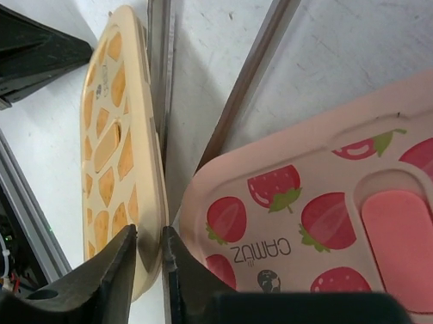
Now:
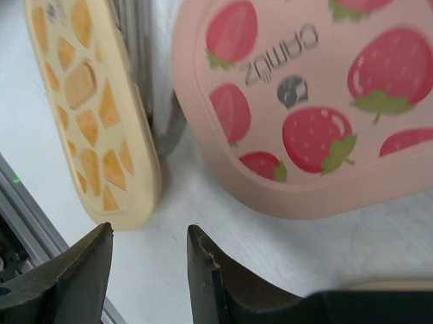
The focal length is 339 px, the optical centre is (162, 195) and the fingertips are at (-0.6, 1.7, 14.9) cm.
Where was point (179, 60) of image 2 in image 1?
[185, 223]
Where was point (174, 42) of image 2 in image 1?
[182, 208]
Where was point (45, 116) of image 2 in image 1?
[75, 188]
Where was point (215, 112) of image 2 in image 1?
[210, 270]
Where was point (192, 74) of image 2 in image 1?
[194, 237]
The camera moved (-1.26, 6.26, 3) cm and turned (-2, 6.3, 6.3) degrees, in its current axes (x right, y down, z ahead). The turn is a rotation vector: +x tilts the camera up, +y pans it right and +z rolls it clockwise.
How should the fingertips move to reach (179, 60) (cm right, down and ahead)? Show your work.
Match in image 1: (185, 223)
Lens distortion: small
Without the rotation = (185, 223) rotated by (2, -6.3, -6.3) degrees = (150, 210)
Shift in y = 210 - 60 = 150 px
Pixels from centre = 210 - 195 = 15 px
Depth = (focal length × move down - pixels from centre × move ahead) / shift = (339 × 6.26 - 15 × 3) / 150 = (2122.14 - 45) / 150 = 2077.14 / 150 = 13.8 cm
Right of the camera = (x - centre x) × depth / focal length = (179 - 162) × 13.8 / 339 = 0.7 cm
Down from the camera = (y - centre y) × depth / focal length = (60 - 195) × 13.8 / 339 = -5.5 cm
From the fingertips = (right, down, depth) - fingertips = (0.7, -5.5, 13.8) - (-0.6, 1.7, 14.9) = (1.3, -7.2, -1.1) cm
If I closed now, would that point be between the fingertips? no
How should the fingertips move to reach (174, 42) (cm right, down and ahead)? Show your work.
Match in image 1: (182, 208)
Lens distortion: small
Without the rotation = (182, 208) rotated by (2, -6.3, -6.3) degrees = (145, 196)
Shift in y = 196 - 42 = 154 px
Pixels from centre = 196 - 195 = 1 px
Depth = (focal length × move down - pixels from centre × move ahead) / shift = (339 × 6.26 - 1 × 3) / 154 = (2122.14 - 3) / 154 = 2119.14 / 154 = 13.8 cm
Right of the camera = (x - centre x) × depth / focal length = (174 - 162) × 13.8 / 339 = 0.5 cm
Down from the camera = (y - centre y) × depth / focal length = (42 - 195) × 13.8 / 339 = -6.2 cm
From the fingertips = (right, down, depth) - fingertips = (0.5, -6.2, 13.8) - (-0.6, 1.7, 14.9) = (1.1, -7.9, -1.1) cm
If I closed now, would that point be between the fingertips? no
